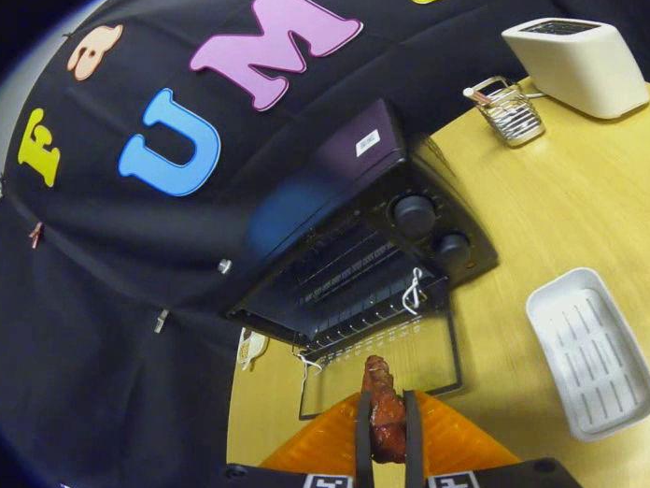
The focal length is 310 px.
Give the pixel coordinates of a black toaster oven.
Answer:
(375, 232)

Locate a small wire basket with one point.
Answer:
(510, 114)

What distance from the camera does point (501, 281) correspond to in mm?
288

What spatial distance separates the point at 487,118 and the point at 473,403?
1.472 ft

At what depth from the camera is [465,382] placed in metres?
0.248

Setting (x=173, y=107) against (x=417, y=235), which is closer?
(x=417, y=235)

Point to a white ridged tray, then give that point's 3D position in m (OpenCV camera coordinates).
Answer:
(591, 351), at (0.207, 0.095, 0.158)

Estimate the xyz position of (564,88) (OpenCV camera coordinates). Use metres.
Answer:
(0.314, -0.270, 0.275)

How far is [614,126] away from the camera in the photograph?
242mm

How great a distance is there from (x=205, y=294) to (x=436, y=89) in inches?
39.89

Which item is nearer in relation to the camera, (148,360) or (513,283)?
(513,283)

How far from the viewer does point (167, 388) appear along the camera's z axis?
2.799 feet

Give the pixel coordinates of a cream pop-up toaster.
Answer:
[576, 62]

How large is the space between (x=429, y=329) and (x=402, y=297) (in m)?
0.056

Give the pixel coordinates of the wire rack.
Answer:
(362,325)

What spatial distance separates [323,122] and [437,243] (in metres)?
0.561

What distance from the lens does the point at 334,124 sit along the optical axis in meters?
0.702

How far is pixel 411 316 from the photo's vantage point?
0.355 m

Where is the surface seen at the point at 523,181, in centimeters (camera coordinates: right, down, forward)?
(26.0, -10.4, 34.1)

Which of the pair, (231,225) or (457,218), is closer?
(457,218)

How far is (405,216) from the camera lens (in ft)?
0.772

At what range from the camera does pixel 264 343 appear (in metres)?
0.645
